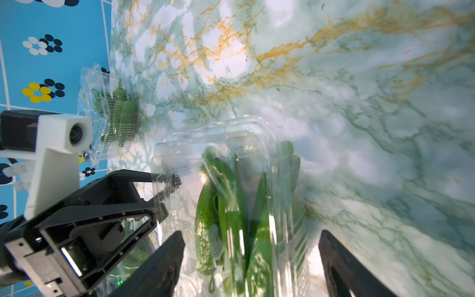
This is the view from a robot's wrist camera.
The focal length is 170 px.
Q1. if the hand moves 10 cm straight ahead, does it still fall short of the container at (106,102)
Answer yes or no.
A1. Yes

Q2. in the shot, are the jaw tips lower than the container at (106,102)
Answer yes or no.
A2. Yes

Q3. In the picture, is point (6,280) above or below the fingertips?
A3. Below

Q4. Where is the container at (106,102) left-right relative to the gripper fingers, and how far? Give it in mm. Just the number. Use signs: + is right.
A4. -269

